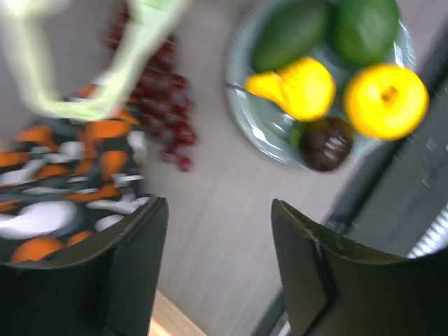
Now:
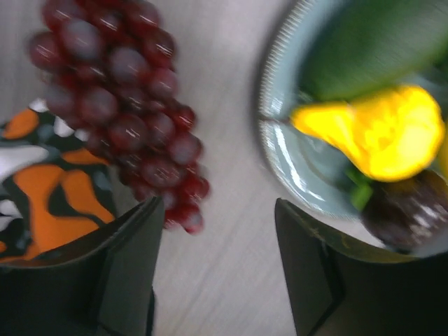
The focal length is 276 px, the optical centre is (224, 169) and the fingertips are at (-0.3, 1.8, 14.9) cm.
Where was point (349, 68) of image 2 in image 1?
[271, 49]
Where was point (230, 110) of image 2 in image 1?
[210, 84]
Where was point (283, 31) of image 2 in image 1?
[237, 34]
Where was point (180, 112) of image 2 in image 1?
[177, 77]
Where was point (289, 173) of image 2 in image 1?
[249, 127]
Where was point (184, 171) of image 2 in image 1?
[179, 115]
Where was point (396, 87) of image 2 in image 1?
[300, 60]
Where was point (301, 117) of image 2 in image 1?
[250, 83]
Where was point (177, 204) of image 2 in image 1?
[175, 138]
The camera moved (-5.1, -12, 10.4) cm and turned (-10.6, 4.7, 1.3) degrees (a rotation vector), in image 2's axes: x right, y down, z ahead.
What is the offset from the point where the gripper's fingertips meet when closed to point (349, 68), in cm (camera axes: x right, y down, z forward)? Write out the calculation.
Same point in image 1: (271, 49)
Lens distortion: small
With the camera's turn undone = (271, 49) rotated by (10.6, -4.7, -1.3) degrees = (248, -17)
Shift in x = 248 - 349 = -101 px
Pixels from centre = 248 - 224 = 24 px
Depth = (focal length × move right - pixels from centre × move ahead) / shift = (276 × (-5.1) - 24 × 10.4) / (-101) = (-1407.6 - 249.6) / (-101) = -1657.2 / (-101) = 16.4 cm
Right of the camera = (x - centre x) × depth / focal length = (349 - 224) × 16.4 / 276 = 7.4 cm
Down from the camera = (y - centre y) × depth / focal length = (68 - 169) × 16.4 / 276 = -6.0 cm
From the fingertips = (right, down, depth) - fingertips = (7.4, -6.0, 16.4) - (-0.3, 1.8, 14.9) = (7.7, -7.8, 1.5) cm
If I closed now, would that point be between the fingertips? no
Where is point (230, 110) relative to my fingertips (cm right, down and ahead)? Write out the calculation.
Same point in image 1: (210, 84)
Lens distortion: small
With the camera's turn undone = (210, 84) rotated by (10.6, -4.7, -1.3) degrees = (182, 24)
Shift in y = 24 - 110 = -86 px
Pixels from centre = 24 - 169 = -145 px
Depth = (focal length × move down - pixels from centre × move ahead) / shift = (276 × (-12) - (-145) × 10.4) / (-86) = (-3312 - (-1508)) / (-86) = -1804 / (-86) = 21.0 cm
Right of the camera = (x - centre x) × depth / focal length = (230 - 224) × 21.0 / 276 = 0.5 cm
Down from the camera = (y - centre y) × depth / focal length = (110 - 169) × 21.0 / 276 = -4.5 cm
From the fingertips = (right, down, depth) - fingertips = (0.5, -4.5, 21.0) - (-0.3, 1.8, 14.9) = (0.8, -6.3, 6.1) cm
If I closed now, would that point be between the fingertips? no
